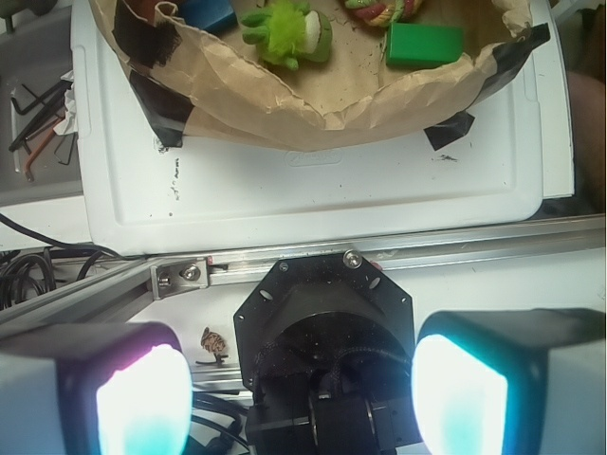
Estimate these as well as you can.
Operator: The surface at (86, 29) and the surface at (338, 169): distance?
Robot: Around 0.290m
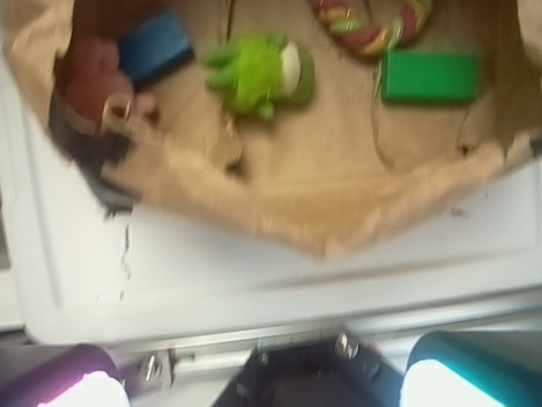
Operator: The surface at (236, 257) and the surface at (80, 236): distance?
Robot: Around 0.125m
